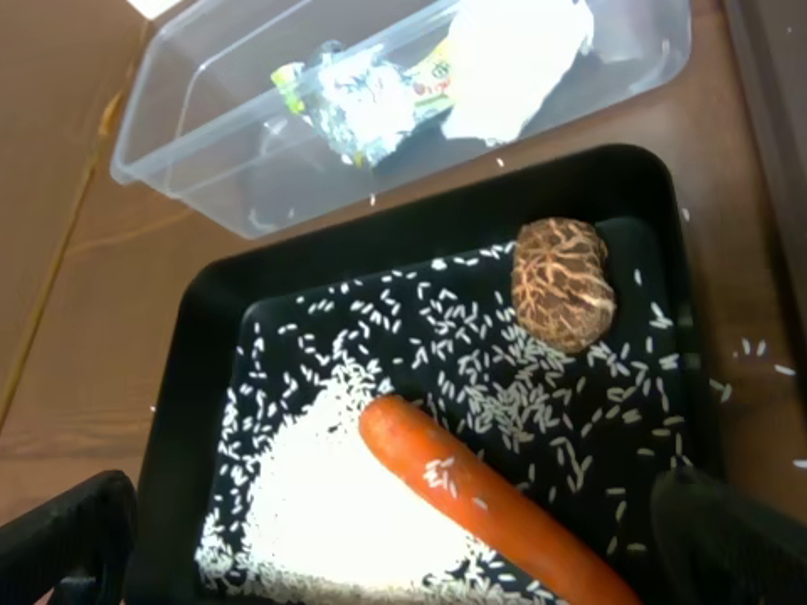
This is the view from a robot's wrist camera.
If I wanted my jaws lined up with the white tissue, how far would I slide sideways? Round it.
right: 5 centimeters
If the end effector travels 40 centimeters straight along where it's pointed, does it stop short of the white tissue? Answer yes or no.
no
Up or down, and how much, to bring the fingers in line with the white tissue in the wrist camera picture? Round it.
up: 7 centimeters
